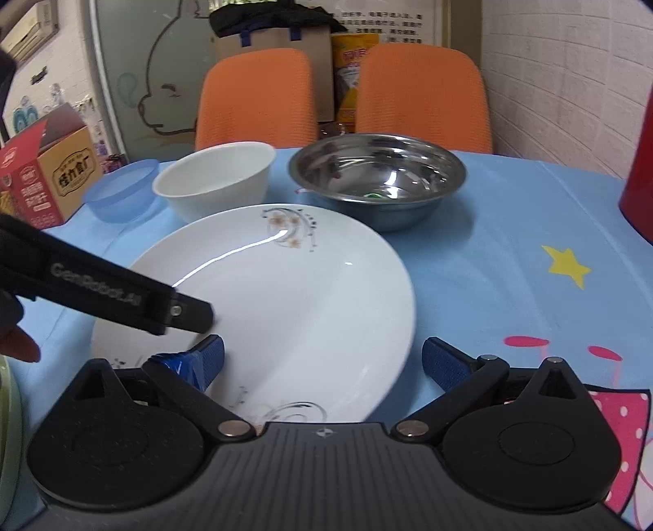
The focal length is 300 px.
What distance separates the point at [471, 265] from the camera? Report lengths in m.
0.200 m.

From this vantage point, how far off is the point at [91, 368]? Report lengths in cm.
6.8 cm.

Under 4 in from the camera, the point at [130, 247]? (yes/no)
No.

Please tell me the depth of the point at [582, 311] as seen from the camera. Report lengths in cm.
15.6 cm.

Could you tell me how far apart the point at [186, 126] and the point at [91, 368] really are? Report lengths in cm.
159.7 cm.

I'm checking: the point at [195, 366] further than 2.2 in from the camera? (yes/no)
Yes.

